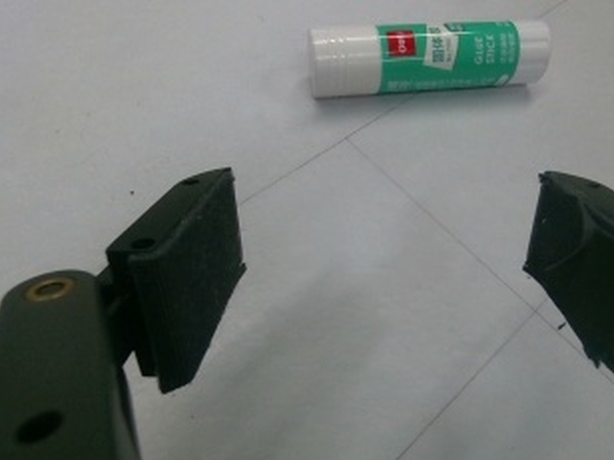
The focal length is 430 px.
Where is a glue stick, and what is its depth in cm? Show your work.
Location: (407, 56)
Edge pixels: (312, 63), (549, 50)
Span in the image = √((549 − 312)² + (63 − 50)²) = 237 px
Physical span ≈ 9.4 cm
Distance from the camera = focal length × physical span / span in the image = 430 × 9.4 / 237 = 17.1 cm
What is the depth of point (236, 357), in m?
0.12
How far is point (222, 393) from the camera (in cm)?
12.0
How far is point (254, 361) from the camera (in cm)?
12.5
